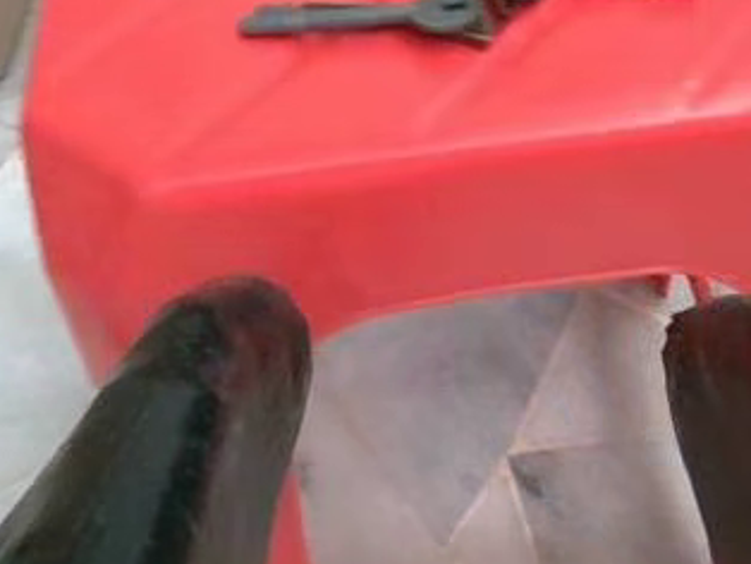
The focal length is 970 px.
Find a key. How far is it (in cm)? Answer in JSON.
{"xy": [450, 10], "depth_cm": 26.5}
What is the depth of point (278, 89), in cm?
25.0
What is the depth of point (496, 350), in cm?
75.5
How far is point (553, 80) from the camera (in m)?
0.248
